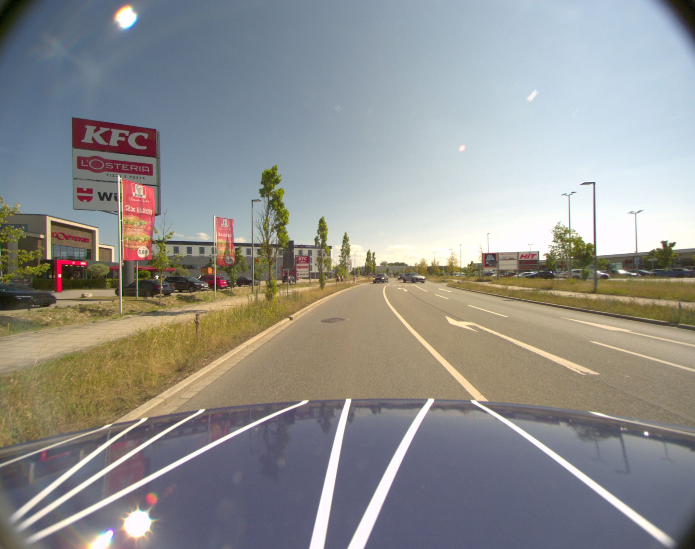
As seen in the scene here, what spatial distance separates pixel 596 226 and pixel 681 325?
11.6 m

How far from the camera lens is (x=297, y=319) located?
347 inches

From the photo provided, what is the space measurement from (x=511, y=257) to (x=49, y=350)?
152 feet

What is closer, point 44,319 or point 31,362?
point 31,362

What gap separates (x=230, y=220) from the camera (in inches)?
792

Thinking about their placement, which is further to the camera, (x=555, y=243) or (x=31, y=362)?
(x=555, y=243)

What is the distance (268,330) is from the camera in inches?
287

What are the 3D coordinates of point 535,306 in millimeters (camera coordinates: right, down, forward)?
(9179, 1429, 11987)

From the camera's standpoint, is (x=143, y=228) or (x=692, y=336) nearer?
(x=692, y=336)

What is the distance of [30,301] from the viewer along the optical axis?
1288 centimetres

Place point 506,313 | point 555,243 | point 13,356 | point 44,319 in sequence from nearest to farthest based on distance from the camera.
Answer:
1. point 13,356
2. point 506,313
3. point 44,319
4. point 555,243

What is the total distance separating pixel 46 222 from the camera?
3178cm

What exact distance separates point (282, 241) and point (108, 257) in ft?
163

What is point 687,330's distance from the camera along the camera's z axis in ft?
21.4

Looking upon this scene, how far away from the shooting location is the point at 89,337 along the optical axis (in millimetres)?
6450

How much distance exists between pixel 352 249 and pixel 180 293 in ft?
65.4

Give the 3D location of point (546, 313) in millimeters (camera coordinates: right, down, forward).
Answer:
(8004, 1460, 9863)

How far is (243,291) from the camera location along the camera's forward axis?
2958 cm

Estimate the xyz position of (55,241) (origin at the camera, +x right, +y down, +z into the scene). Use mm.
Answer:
(-39764, -4881, 33022)

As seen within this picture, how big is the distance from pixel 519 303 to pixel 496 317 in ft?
20.3

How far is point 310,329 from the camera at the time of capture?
24.7ft

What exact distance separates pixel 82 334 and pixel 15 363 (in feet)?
7.88

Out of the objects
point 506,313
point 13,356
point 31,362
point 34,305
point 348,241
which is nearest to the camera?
point 31,362
